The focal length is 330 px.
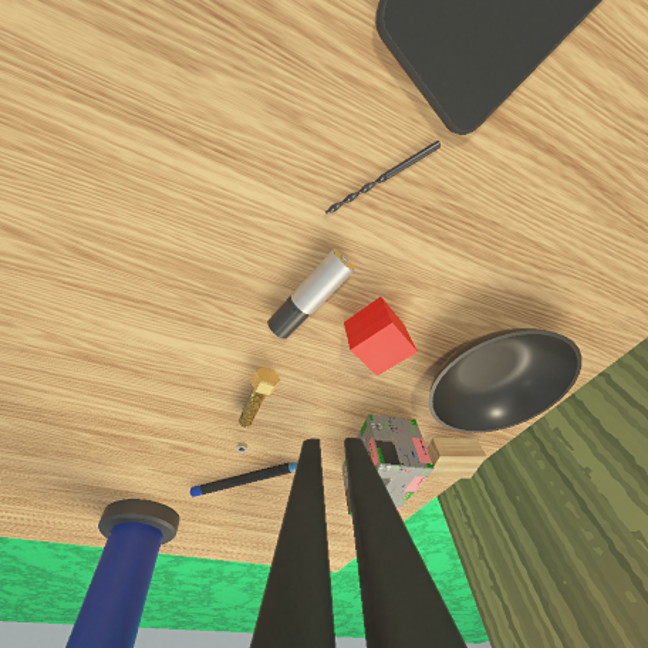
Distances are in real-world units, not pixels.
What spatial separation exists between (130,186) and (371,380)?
0.694ft

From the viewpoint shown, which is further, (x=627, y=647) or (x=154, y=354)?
(x=627, y=647)

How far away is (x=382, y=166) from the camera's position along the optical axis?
18.3cm

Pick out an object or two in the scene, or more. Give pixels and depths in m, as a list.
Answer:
- pen [243,479]: 0.331 m
- bowl [503,380]: 0.281 m
- cube [378,337]: 0.208 m
- box [394,455]: 0.266 m
- battery [310,294]: 0.202 m
- bolt [262,387]: 0.241 m

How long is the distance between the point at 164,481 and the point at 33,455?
0.126 meters

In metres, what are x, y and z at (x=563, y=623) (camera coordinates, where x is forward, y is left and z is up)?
(0.491, -0.363, -0.457)

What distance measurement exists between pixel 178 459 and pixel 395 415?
222 mm

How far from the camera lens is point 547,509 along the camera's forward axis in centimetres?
56.7

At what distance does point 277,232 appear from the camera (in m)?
0.196

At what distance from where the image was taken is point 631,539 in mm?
463

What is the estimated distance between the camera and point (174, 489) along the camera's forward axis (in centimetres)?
34.7

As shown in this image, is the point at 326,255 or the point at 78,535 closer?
the point at 326,255

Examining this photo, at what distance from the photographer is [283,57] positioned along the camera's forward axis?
0.504 feet

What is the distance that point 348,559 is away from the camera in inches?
19.84

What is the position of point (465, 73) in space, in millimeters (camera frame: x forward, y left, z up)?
(158, -61, 109)

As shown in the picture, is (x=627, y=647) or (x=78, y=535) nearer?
(x=78, y=535)

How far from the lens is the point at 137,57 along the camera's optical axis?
147 millimetres

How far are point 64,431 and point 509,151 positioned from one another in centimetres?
39.4
